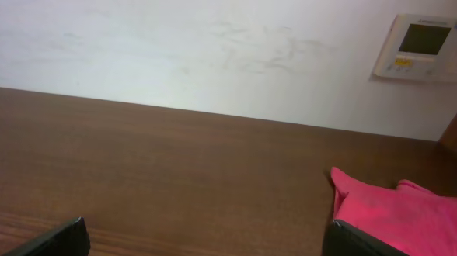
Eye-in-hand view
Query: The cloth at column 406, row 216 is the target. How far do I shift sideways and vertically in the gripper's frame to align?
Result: 28.4 cm right, 17.7 cm down
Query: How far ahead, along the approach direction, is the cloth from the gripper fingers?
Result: 20.8 cm
